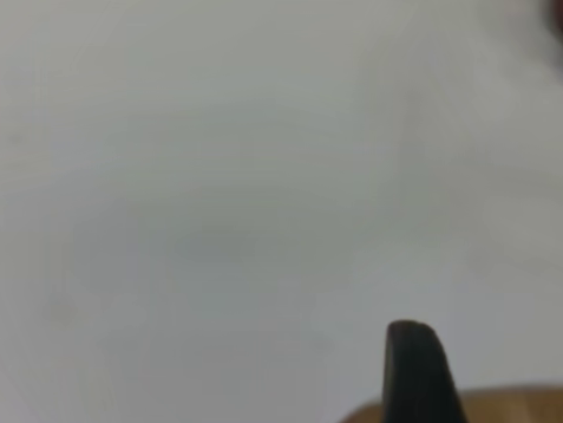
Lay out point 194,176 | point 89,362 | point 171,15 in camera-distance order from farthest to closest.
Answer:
point 171,15 > point 194,176 > point 89,362

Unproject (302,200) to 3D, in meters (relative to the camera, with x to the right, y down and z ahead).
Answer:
(0.015, -0.008, 0.518)

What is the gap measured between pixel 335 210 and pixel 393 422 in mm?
424

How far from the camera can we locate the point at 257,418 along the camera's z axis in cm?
45.4

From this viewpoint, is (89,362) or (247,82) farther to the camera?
(247,82)

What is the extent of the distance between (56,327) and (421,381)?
41.5cm

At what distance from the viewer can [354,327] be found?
480 mm

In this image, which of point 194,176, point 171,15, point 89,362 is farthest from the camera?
point 171,15

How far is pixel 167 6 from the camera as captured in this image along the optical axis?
586mm

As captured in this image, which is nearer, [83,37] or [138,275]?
[138,275]

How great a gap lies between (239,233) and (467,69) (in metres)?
0.225

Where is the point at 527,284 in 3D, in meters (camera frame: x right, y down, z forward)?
(0.167, 0.049, 0.494)

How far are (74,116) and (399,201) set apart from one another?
0.816 ft

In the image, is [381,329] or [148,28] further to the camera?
[148,28]

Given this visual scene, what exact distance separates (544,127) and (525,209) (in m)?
0.073

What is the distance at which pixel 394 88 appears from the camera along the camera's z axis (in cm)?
55.8

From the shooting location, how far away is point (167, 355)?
18.55 inches

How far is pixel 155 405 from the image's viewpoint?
0.457 meters

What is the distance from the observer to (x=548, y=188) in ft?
1.720

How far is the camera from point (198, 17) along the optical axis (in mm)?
582

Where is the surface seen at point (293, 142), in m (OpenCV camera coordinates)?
(0.009, -0.052, 0.537)

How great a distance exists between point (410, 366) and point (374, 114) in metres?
0.456

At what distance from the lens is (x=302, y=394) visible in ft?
1.512
